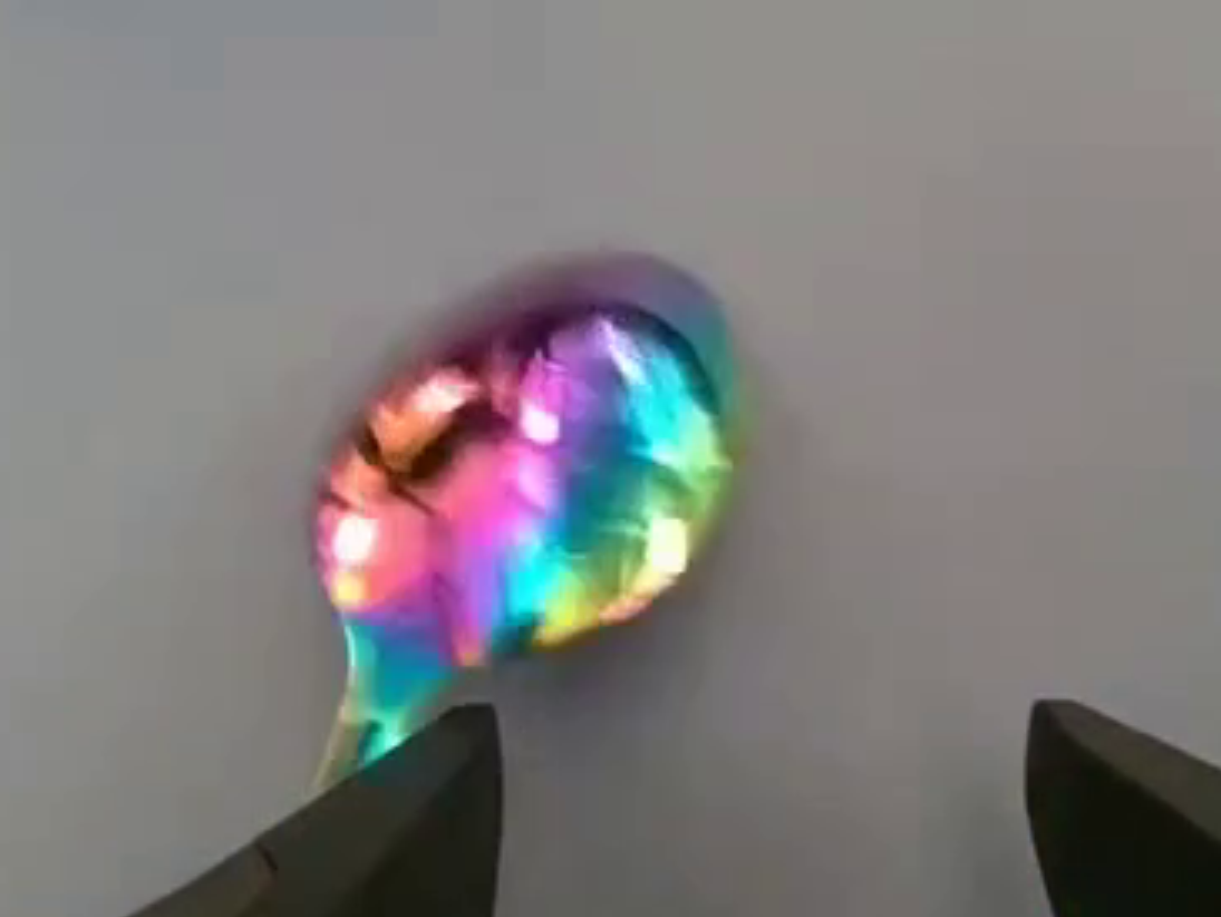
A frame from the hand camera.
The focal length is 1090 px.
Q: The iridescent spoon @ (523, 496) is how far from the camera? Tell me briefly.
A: The iridescent spoon @ (523, 496) sits 117 millimeters from the camera.
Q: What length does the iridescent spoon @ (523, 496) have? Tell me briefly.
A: Judging from the image, the iridescent spoon @ (523, 496) is about 58 millimeters long.
